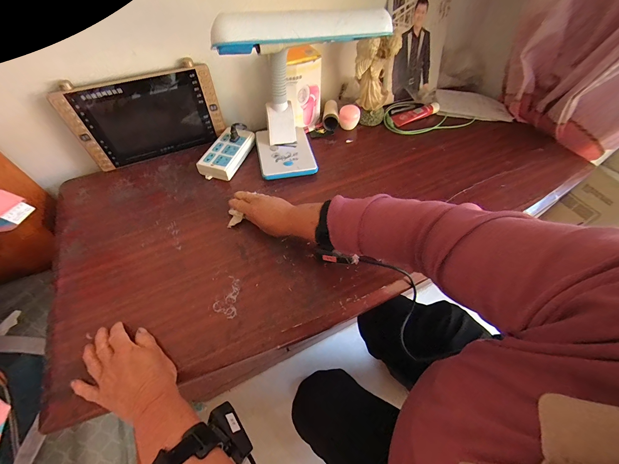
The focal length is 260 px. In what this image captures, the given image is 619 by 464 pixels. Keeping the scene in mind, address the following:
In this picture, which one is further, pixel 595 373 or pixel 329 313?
pixel 329 313

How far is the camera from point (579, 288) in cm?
17.3

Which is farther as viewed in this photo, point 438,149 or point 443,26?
point 443,26

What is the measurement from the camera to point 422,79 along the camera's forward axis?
0.795 m

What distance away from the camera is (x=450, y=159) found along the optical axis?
0.642m

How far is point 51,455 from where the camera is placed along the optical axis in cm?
43.1

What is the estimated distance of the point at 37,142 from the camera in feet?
1.860

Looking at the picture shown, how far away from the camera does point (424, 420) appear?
29.3 centimetres

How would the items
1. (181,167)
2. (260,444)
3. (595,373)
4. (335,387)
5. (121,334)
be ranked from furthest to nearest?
(260,444)
(181,167)
(335,387)
(121,334)
(595,373)

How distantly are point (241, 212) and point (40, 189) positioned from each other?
0.480 metres

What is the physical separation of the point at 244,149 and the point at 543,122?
0.777m

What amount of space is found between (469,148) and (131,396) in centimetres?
81.3

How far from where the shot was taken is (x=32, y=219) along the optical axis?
1.846 feet

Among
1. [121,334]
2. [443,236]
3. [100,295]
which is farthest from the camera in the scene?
[100,295]

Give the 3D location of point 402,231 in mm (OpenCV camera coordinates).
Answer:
(118, 0, 334)

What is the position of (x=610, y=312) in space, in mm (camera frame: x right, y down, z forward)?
(178, 48, 156)

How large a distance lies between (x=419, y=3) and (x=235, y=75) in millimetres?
506

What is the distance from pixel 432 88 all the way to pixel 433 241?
731 millimetres

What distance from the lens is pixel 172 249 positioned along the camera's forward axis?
50.0cm

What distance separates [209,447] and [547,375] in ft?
1.080

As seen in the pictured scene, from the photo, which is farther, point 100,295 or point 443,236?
point 100,295

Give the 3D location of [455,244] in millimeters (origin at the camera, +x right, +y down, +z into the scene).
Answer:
(160, 13, 289)

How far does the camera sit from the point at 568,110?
649mm
